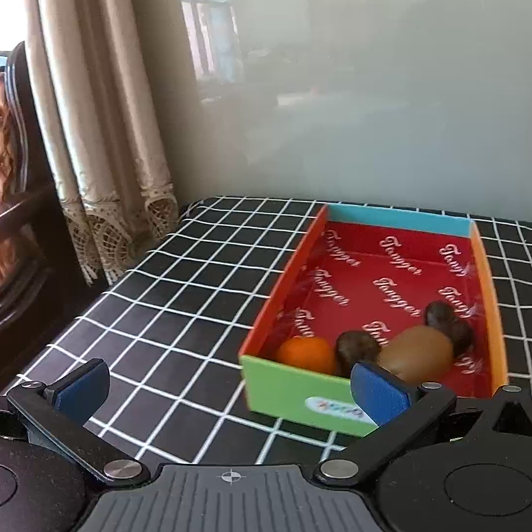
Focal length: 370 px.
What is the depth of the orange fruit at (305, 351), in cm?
25.8
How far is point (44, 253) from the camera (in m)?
0.680
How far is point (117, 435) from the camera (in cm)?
24.4
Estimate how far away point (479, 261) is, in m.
0.277
